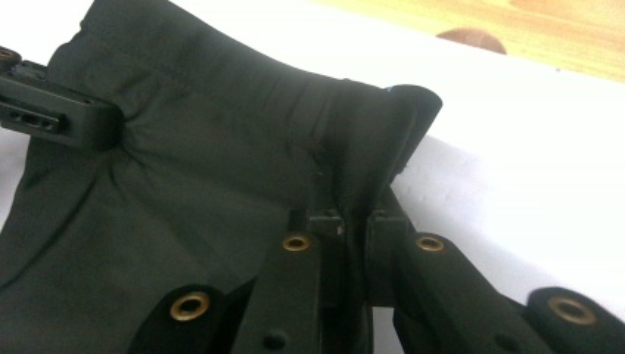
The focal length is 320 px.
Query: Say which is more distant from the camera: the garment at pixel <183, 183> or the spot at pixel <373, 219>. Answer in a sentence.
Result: Of the pair the garment at pixel <183, 183> and the spot at pixel <373, 219>, the one farther out is the garment at pixel <183, 183>.
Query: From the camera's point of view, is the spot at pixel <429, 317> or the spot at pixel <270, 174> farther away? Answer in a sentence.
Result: Between the spot at pixel <270, 174> and the spot at pixel <429, 317>, the one lying at greater depth is the spot at pixel <270, 174>.
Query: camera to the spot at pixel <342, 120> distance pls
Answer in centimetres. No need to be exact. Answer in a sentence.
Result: The spot at pixel <342, 120> has a depth from the camera of 13 cm.
